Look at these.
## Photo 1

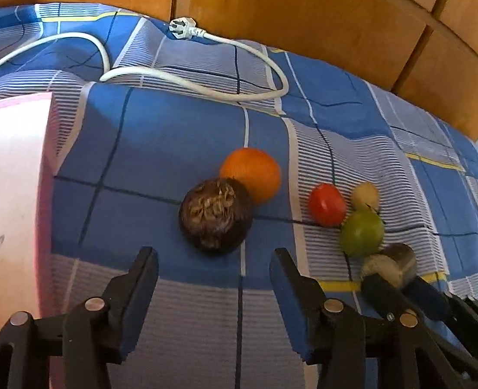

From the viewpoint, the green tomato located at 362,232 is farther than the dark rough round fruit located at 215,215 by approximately 25 mm.
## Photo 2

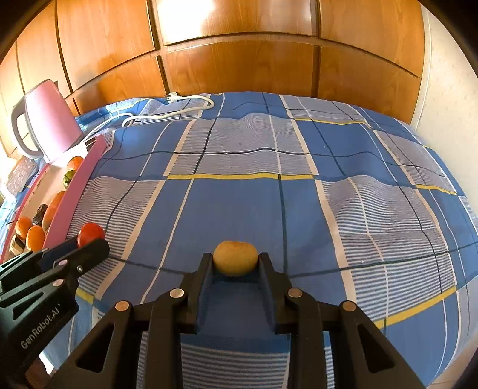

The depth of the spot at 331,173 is 182 mm.
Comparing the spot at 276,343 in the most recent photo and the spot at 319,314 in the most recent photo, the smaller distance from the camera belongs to the spot at 319,314 in the most recent photo.
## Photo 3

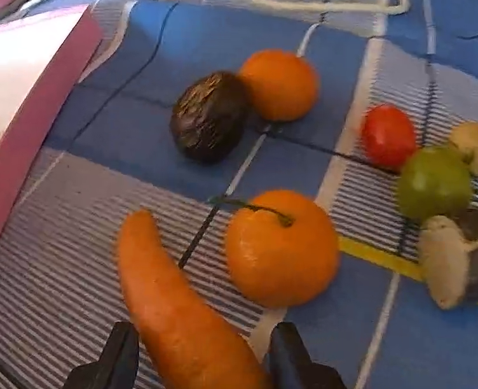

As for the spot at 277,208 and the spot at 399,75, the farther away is the spot at 399,75.
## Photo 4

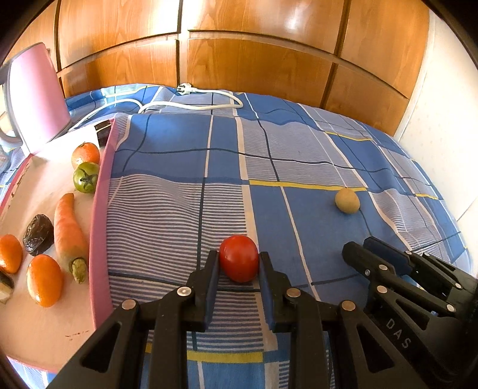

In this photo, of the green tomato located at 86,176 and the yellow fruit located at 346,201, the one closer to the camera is the green tomato.
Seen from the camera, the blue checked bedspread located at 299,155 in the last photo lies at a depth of 229 mm.
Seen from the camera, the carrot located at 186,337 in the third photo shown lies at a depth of 105 mm.
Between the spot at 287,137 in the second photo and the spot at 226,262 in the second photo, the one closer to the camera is the spot at 226,262 in the second photo.
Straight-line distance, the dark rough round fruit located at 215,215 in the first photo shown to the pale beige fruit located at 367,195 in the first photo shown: 123 mm.
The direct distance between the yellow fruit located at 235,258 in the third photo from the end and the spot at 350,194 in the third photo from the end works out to 130 mm.
